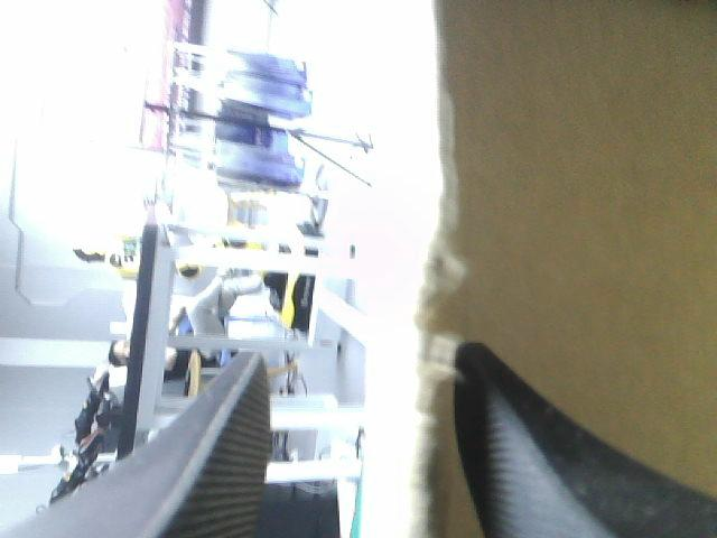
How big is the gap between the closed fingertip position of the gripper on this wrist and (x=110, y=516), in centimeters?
6.4

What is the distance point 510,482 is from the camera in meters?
0.08

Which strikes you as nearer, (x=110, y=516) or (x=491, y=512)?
(x=110, y=516)

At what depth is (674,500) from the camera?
6.3 cm

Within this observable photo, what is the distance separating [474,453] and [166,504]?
0.06 metres

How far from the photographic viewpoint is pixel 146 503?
6.5 cm

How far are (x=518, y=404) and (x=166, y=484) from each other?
0.05 meters

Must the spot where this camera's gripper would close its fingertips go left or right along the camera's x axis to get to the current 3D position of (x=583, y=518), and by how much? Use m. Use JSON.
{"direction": "right", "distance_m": 0.023}

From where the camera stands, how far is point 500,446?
0.09 m

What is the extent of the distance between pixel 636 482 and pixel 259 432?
0.221ft

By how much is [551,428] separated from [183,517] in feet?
0.17

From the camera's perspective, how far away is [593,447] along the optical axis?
77mm

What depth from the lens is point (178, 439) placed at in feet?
0.27

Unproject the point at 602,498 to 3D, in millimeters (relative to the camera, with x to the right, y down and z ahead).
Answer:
(28, 29, 64)

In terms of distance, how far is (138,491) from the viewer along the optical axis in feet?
0.23

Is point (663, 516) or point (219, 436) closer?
point (663, 516)

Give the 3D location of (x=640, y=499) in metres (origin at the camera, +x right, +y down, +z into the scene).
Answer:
(0.033, 0.029, 0.064)

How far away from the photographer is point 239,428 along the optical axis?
0.10 meters

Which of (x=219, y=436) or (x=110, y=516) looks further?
(x=219, y=436)

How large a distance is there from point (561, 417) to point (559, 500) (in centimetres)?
2.3

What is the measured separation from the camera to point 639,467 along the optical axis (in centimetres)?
7.2

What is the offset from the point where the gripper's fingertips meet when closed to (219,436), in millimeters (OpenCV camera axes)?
(-22, -2, -36)

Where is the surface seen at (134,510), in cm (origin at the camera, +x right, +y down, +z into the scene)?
(-2.5, 3.1, 6.4)

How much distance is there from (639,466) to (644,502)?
0.01m
